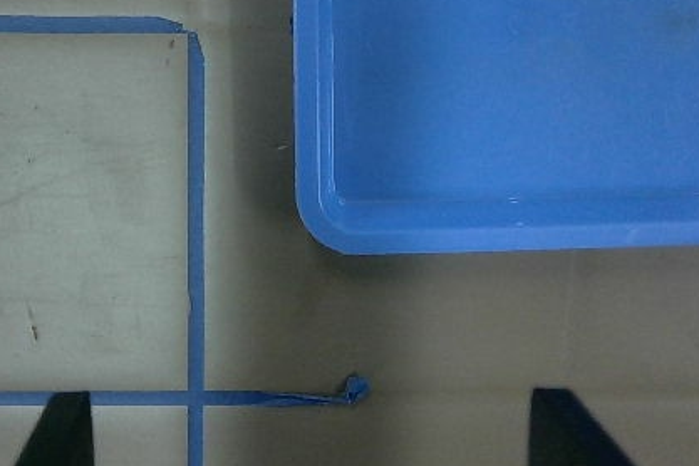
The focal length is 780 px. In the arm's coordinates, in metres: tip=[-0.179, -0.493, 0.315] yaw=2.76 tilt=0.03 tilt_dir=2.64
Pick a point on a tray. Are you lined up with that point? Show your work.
Tray: at (540, 25)
Spot straight below the gripper: (262, 158)
Error right in the picture ≈ 0.168 m
Error up in the picture ≈ 0.077 m
Picture right, in the arm's axes = (cos(yaw), sin(yaw)) = (cos(2.76), sin(2.76)) = (-0.928, 0.372)
Picture up, in the arm's axes = (-sin(yaw), cos(yaw)) = (-0.372, -0.928)
Move = error right · picture right + error up · picture up = 0.168 · (-0.928, 0.372) + 0.077 · (-0.372, -0.928) = (-0.185, -0.009) m
Goal = tip + move = (-0.179, -0.493) + (-0.185, -0.009) = (-0.364, -0.502) m
Length of the move = √((-0.185)² + (-0.009)²) = 0.185 m
Lined up (within 0.02 m)? 0.185 ≥ 0.02, so no
